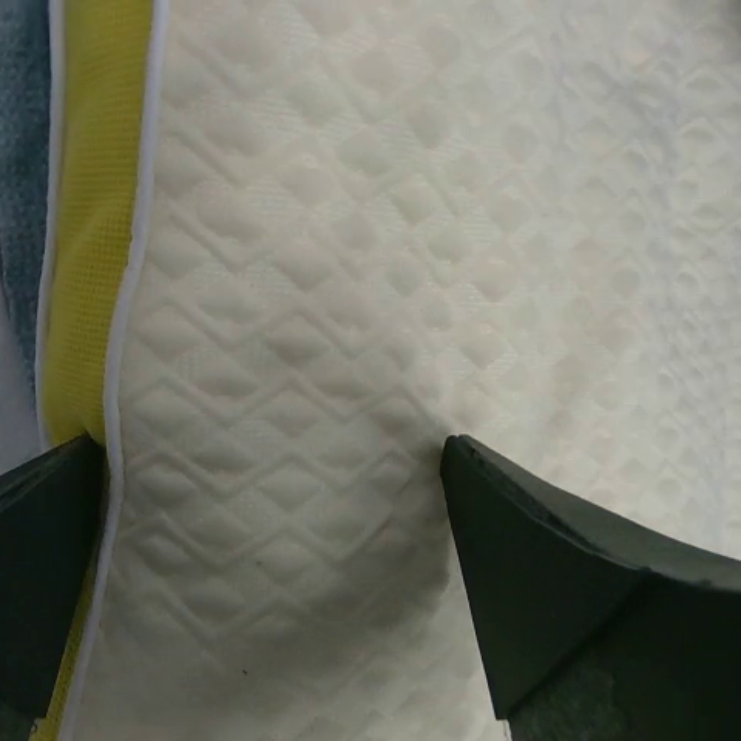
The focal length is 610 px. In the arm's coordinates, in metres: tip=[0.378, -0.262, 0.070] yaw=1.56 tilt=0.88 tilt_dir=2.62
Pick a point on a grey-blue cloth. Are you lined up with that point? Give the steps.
Grey-blue cloth: pixel (13, 70)
Where the gripper would land if lowered vertically: (279, 447)
Offset right in the picture ~ -0.052 m
Offset up in the picture ~ 0.088 m
Picture right, in the arm's axes = (cos(yaw), sin(yaw)) = (cos(1.56), sin(1.56)) = (0.011, 1.000)
Picture up, in the arm's axes = (-sin(yaw), cos(yaw)) = (-1.000, 0.011)
Move = offset right * picture right + offset up * picture up = -0.052 * (0.011, 1.000) + 0.088 * (-1.000, 0.011) = (-0.089, -0.051) m
Goal = tip + move = (0.378, -0.262) + (-0.089, -0.051) = (0.289, -0.313) m
Distance to move = sqrt((-0.089)**2 + (-0.051)**2) = 0.103 m
Lined up (within 0.02 m)? 0.103 >= 0.02, so no
